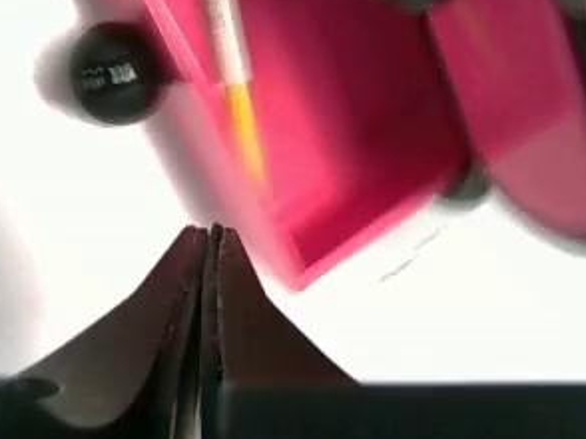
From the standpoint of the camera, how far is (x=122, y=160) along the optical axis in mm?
262

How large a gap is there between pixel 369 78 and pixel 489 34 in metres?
0.08

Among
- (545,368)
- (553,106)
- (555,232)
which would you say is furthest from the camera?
(545,368)

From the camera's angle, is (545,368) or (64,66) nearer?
(64,66)

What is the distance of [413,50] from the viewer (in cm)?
28.6

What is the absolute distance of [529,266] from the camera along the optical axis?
0.35 meters

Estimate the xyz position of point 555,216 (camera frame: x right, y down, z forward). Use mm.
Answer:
(74, -1, 228)

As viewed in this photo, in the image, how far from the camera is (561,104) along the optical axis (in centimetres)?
19.7

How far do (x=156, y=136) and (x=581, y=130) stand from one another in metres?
0.14

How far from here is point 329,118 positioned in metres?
0.28

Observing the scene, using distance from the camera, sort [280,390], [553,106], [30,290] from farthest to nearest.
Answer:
[30,290]
[553,106]
[280,390]

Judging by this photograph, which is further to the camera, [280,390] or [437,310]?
[437,310]

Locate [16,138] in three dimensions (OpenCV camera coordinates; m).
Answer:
(-0.089, -0.026, 0.245)

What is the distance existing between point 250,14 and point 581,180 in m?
0.12

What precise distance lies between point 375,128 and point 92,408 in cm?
22.9

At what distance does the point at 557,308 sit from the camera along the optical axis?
36.5 cm

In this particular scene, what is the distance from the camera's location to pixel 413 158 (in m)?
0.27

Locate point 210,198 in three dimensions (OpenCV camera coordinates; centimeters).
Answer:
(-3.0, -0.8, 27.9)

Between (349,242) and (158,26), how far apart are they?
0.09 metres

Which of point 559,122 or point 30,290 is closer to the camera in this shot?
point 559,122

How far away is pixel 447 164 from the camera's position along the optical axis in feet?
0.86

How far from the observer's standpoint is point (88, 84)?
214 mm

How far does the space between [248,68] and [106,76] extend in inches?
2.10
